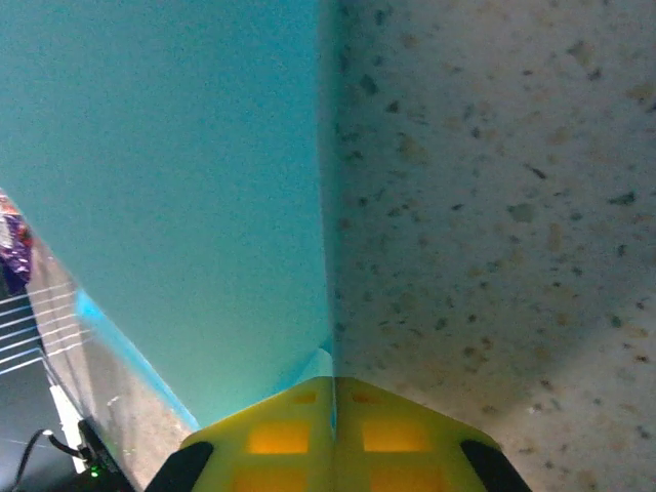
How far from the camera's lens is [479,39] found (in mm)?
66

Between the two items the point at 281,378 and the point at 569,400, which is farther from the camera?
the point at 281,378

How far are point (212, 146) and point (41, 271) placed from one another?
18.11 inches

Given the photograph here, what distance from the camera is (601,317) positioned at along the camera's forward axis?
0.065m

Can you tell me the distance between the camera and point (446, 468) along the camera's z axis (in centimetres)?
5.7

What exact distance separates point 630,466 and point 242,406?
0.084 metres

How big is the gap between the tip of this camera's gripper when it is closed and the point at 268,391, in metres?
0.024

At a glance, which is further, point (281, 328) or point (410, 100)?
point (281, 328)

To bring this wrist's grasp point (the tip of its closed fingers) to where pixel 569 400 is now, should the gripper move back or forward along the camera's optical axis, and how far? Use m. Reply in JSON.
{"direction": "back", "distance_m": 0.021}

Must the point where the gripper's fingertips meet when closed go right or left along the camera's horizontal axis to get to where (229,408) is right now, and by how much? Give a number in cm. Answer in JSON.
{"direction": "left", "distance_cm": 2.8}

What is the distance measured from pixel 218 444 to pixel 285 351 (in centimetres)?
4.3

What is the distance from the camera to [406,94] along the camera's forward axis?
7.9 centimetres

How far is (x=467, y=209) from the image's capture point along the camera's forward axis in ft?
0.249

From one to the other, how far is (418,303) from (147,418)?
0.269 meters

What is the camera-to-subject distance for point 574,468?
0.075 m

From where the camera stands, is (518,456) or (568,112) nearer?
(568,112)

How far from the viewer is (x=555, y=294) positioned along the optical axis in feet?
0.226

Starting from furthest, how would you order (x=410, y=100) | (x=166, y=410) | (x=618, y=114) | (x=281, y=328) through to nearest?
(x=166, y=410) > (x=281, y=328) > (x=410, y=100) > (x=618, y=114)

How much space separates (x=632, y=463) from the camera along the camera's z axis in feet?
0.221

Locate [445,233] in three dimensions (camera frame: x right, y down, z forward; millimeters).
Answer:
(23, -3, 81)

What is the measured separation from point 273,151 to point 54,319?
494 mm

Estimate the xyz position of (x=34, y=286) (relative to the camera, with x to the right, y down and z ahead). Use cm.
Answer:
(-37.8, 4.7, 50.9)

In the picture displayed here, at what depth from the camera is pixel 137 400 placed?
0.289m

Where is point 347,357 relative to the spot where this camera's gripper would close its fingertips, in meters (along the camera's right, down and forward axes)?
(0.004, -0.005, 0.019)

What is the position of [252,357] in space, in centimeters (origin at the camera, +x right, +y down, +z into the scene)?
(-2.0, 2.7, 10.2)

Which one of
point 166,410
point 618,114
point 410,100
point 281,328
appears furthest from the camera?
point 166,410

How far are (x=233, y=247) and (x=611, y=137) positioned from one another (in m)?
0.072
